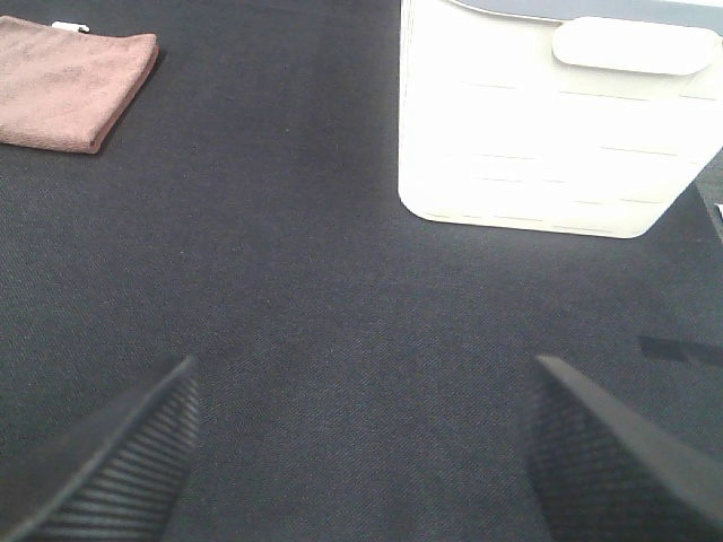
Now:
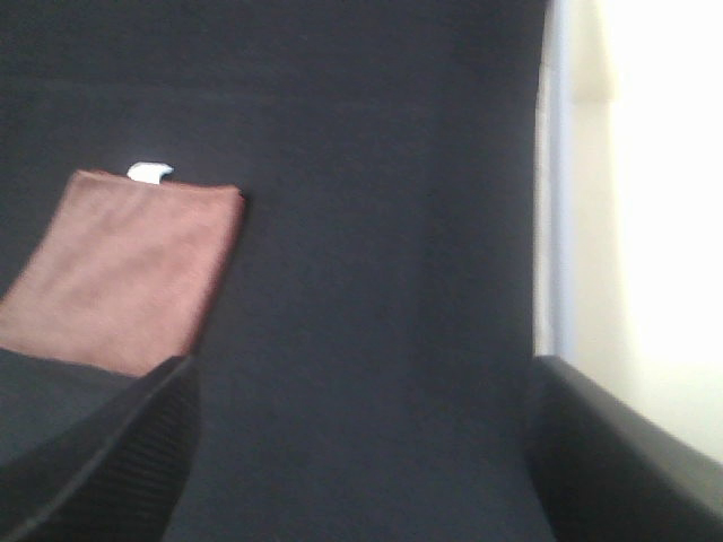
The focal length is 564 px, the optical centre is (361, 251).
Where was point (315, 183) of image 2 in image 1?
[222, 48]
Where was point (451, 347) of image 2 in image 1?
[334, 145]
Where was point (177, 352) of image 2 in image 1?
[92, 132]
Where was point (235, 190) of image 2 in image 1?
[154, 36]
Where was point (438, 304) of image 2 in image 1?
[324, 121]
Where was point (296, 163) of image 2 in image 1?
[206, 35]
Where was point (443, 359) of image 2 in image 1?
[328, 151]
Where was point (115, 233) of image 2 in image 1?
[34, 58]
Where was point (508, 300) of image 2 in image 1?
[378, 121]
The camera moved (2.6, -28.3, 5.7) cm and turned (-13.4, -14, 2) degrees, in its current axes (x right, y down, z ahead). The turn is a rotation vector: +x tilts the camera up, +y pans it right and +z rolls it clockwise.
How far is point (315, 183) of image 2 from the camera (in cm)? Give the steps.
Match in image 1: (222, 48)
Lens distortion: small
Without the rotation = (222, 48) rotated by (13.4, 14, -2) degrees = (345, -105)
Parallax in y = -105 - 183 = -288 px
Pixels from centre = -105 - 251 = -356 px
Depth = (focal length * move down - pixels from centre * move ahead) / parallax = (564 * (-28.3) - (-356) * 5.7) / (-288) = (-15961.2 - (-2029.2)) / (-288) = -13932 / (-288) = 48.4 cm
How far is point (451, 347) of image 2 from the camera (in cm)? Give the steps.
Match in image 1: (334, 145)
Lens distortion: small
Without the rotation = (334, 145) rotated by (13.4, 14, -2) degrees = (471, -6)
Parallax in y = -6 - 347 = -353 px
Pixels from centre = -6 - 251 = -257 px
Depth = (focal length * move down - pixels from centre * move ahead) / parallax = (564 * (-28.3) - (-257) * 5.7) / (-353) = (-15961.2 - (-1464.9)) / (-353) = -14496.3 / (-353) = 41.1 cm
